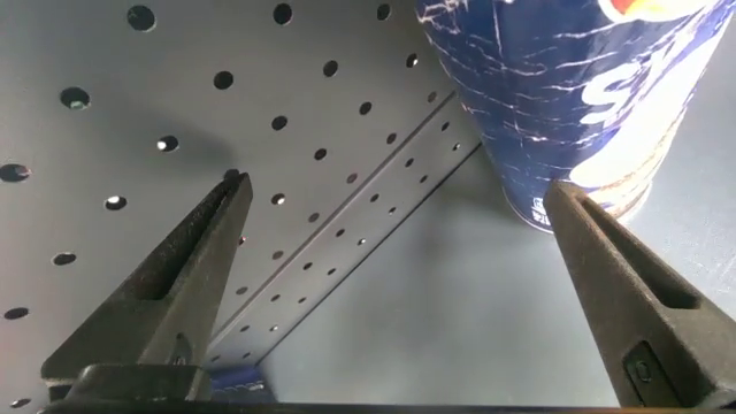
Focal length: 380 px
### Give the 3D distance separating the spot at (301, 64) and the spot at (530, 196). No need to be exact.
approximately 0.10 m

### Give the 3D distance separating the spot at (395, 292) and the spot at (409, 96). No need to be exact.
approximately 0.11 m

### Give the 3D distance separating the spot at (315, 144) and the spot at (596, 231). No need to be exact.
approximately 0.10 m

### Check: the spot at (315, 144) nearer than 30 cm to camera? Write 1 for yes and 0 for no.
1

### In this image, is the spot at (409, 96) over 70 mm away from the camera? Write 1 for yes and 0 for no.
1

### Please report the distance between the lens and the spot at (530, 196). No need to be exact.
approximately 0.15 m

